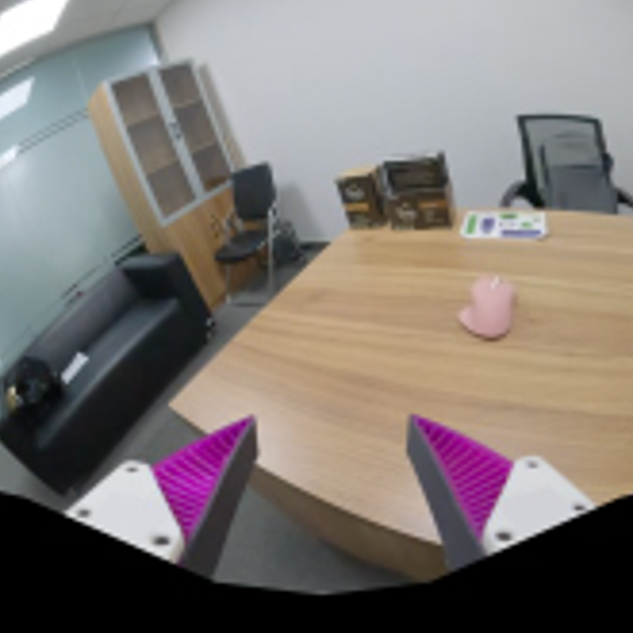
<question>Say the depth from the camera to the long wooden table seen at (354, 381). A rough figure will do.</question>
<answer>around 0.5 metres</answer>
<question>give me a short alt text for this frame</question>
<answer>Gripper view of a wooden office table with a pink object and dark boxes on it.</answer>
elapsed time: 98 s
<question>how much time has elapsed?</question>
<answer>98 s</answer>
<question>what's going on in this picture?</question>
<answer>A gripper with magenta-lined fingers is held out near a wooden table in an office, with a pink object and some boxes on the tabletop and a sofa, cabinet and chairs around it.</answer>
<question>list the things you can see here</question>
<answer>A wooden table, a pink mouse-like object, two dark boxes, a white card with green and purple markings, two chairs, a black sofa, a cabinet and two gripper fingers.</answer>
